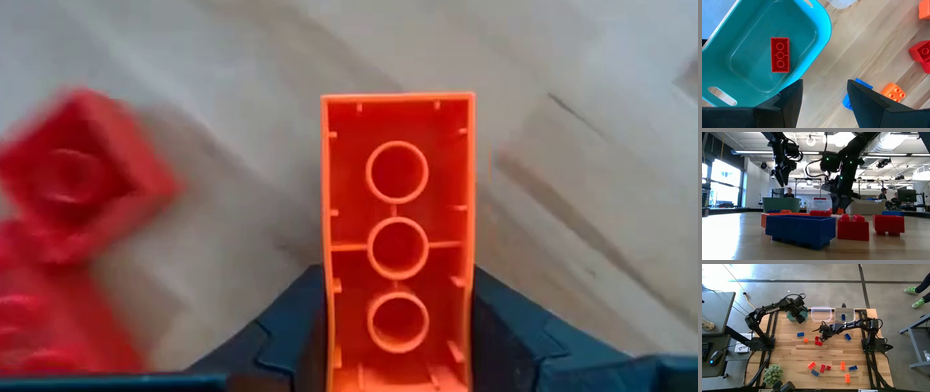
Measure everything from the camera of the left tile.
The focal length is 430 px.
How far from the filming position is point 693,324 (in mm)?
118

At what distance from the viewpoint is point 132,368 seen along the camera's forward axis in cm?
12.2

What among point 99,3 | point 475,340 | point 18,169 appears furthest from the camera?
point 99,3

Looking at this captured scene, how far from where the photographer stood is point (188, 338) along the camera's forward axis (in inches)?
5.07

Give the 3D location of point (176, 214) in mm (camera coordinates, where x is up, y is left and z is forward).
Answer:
(-5, 52, 129)

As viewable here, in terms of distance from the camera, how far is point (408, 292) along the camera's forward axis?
3.54 inches

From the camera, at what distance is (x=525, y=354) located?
0.210 feet

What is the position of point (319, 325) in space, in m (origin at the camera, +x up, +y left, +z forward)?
(-0.024, 0.006, 0.080)

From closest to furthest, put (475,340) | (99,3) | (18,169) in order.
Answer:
(475,340), (18,169), (99,3)

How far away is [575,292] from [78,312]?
0.14 meters

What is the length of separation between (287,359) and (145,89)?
10.2cm

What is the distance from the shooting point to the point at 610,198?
0.391ft

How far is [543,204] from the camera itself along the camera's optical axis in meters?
0.12

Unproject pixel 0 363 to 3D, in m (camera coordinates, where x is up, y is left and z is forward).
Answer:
(-0.044, 0.091, 0.109)

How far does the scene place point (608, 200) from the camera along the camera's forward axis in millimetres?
119

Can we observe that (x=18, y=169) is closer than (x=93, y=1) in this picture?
Yes

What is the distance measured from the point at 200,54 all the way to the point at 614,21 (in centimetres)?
11.8

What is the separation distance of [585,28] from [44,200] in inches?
6.00

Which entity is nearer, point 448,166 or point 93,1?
point 448,166

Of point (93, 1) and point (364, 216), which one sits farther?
point (93, 1)

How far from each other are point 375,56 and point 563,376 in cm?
9.6

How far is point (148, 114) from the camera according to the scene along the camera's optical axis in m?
0.13

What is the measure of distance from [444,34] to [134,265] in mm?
115
